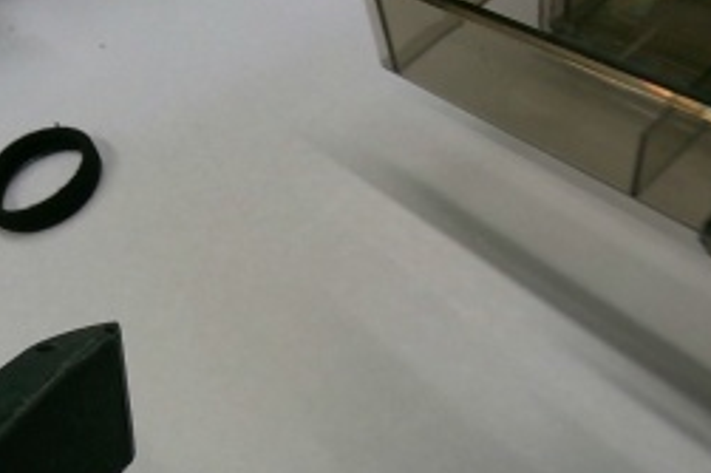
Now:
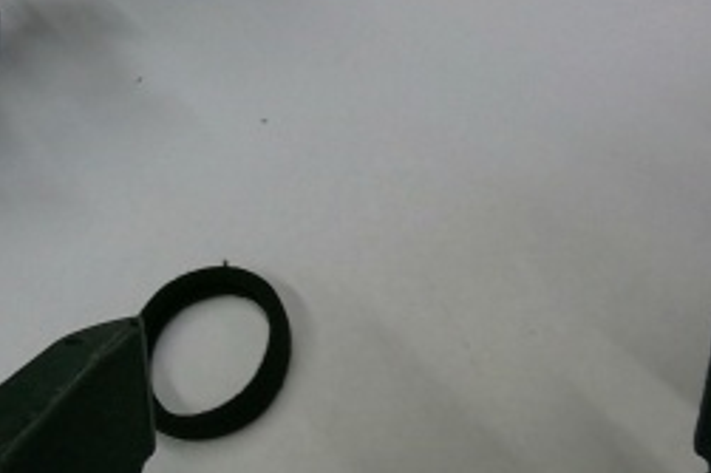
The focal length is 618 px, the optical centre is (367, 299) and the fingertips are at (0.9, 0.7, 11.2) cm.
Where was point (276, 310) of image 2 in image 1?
[89, 149]
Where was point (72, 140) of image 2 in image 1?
out of view
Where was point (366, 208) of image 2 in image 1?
[165, 89]
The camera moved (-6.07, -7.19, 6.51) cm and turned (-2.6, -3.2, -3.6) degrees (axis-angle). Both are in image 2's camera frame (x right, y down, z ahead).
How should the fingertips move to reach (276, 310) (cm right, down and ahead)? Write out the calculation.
Match in image 1: (89, 149)
Lens distortion: small
With the camera's turn undone = (89, 149) rotated by (2.6, 3.2, 3.6) degrees = (137, 107)
Shift in y = 107 - 310 = -203 px
Pixels from centre = 107 - 299 = -192 px
Depth = (focal length · move down - pixels from centre · move ahead) / shift = (618 · (-7.19) - (-192) · 6.51) / (-203) = (-4443.42 - (-1249.92)) / (-203) = -3193.5 / (-203) = 15.7 cm
Right of the camera = (x - centre x) · depth / focal length = (276 - 367) · 15.7 / 618 = -2.3 cm
Down from the camera = (y - centre y) · depth / focal length = (310 - 299) · 15.7 / 618 = 0.3 cm
From the fingertips = (right, down, depth) - fingertips = (-2.3, 0.3, 15.7) - (0.9, 0.7, 11.2) = (-3.2, -0.4, 4.5) cm
Is that point where the fingertips would close? no
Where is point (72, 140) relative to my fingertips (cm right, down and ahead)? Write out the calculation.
Match in image 1: out of view, so can't triangulate
Estimated depth ≈ 22.4 cm
Right of the camera = (x - centre x) · depth / focal length = (72 - 367) · 22.4 / 618 = -10.7 cm
Down from the camera = (y - centre y) · depth / focal length = (140 - 299) · 22.4 / 618 = -5.8 cm
From the fingertips = (right, down, depth) - fingertips = (-10.7, -5.8, 22.4) - (0.9, 0.7, 11.2) = (-11.6, -6.5, 11.2) cm
Is that point where the fingertips would close? no
